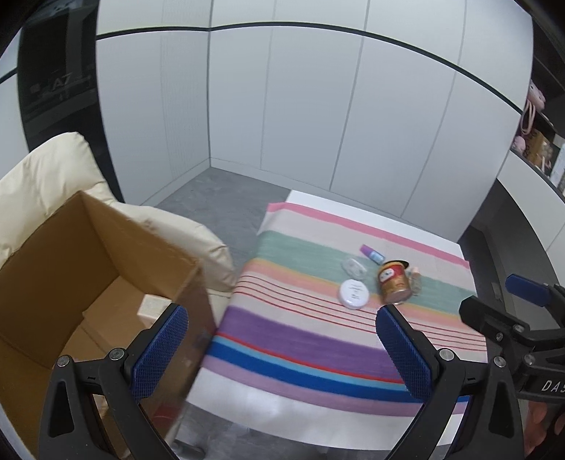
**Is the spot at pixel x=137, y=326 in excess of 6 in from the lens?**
yes

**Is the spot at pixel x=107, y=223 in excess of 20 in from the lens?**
no

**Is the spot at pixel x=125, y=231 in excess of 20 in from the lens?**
no

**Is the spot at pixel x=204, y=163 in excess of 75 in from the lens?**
no

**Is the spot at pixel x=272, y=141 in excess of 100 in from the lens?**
no

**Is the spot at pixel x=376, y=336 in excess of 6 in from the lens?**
yes

